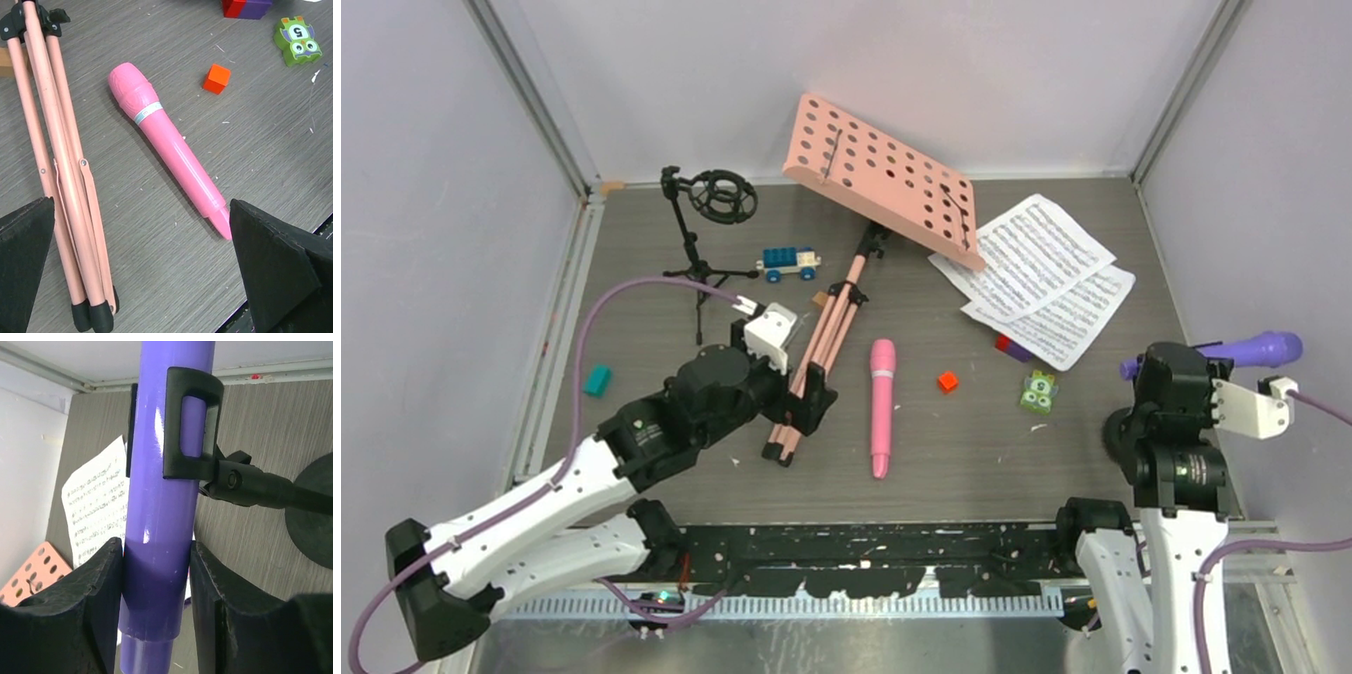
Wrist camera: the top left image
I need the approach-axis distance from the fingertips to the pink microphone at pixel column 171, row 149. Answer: 6 in
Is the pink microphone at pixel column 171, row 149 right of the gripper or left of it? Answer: Right
